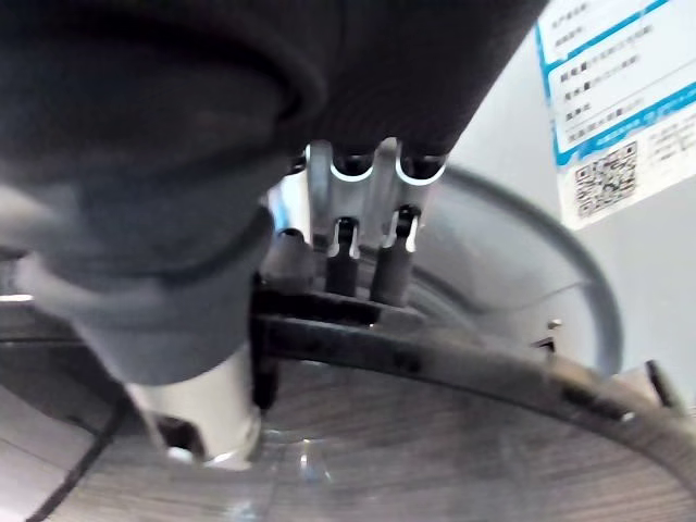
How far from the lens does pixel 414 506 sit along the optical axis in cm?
18.4

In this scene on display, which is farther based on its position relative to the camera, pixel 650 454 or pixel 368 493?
pixel 368 493

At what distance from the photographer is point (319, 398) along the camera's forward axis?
0.330 ft

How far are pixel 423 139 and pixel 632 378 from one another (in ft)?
0.536

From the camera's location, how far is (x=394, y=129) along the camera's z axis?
0.072m

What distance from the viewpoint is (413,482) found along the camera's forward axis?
17.6 centimetres

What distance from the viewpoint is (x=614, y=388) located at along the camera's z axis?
0.133m

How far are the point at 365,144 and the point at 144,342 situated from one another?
0.202ft

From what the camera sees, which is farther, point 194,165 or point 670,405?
point 670,405

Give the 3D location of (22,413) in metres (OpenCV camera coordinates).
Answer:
(-0.134, 0.060, 0.137)

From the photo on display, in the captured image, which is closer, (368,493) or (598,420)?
(598,420)

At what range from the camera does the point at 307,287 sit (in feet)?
0.304

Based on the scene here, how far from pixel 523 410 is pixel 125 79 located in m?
0.140

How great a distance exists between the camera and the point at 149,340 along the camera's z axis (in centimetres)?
6.2

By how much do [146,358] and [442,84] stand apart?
0.080m

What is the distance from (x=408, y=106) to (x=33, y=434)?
207 mm

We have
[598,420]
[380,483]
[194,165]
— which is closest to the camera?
[194,165]

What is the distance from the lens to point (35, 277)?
0.050m

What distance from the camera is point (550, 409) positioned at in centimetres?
11.1

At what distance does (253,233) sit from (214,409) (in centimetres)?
4.5

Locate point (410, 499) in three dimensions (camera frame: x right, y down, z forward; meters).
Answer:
(0.041, 0.128, 0.184)

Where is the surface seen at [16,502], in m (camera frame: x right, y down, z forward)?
(-0.193, 0.138, 0.189)

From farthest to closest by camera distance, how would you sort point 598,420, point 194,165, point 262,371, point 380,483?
point 380,483, point 598,420, point 262,371, point 194,165
